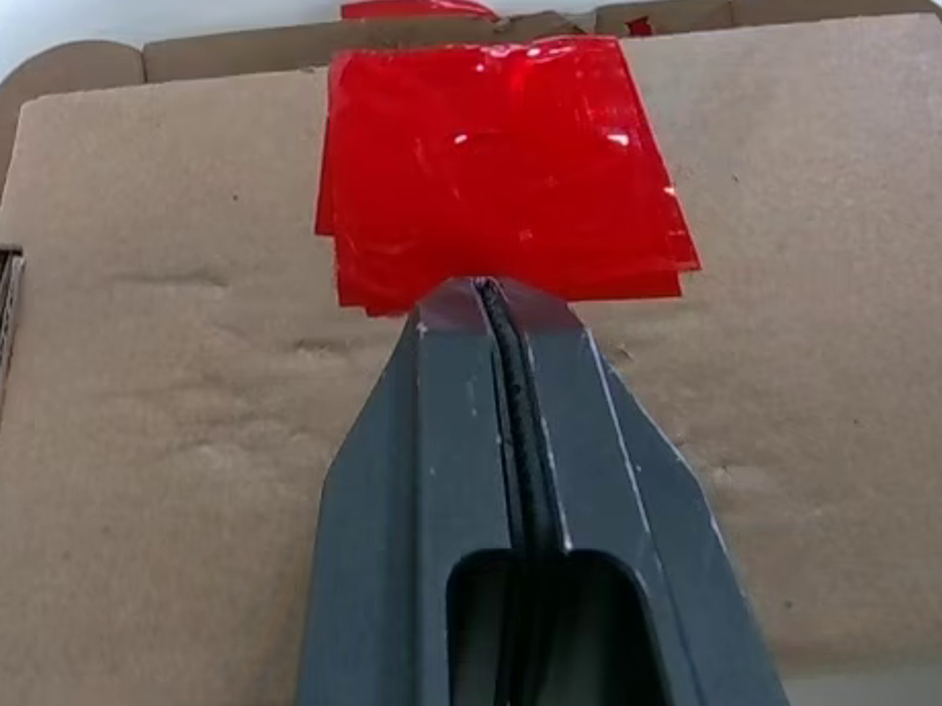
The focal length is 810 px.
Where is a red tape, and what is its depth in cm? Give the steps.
Position in the image: (476, 160)
Edges: (319, 185), (665, 163)
Size in the image = √((665 - 319)² + (185 - 163)²) = 347 px
True size ≈ 5.1 cm
Distance from the camera = focal length · true size / size in the image = 810 · 5.1 / 347 = 11.9 cm
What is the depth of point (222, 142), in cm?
12.5
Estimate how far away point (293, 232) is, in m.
0.116
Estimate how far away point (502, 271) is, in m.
0.110
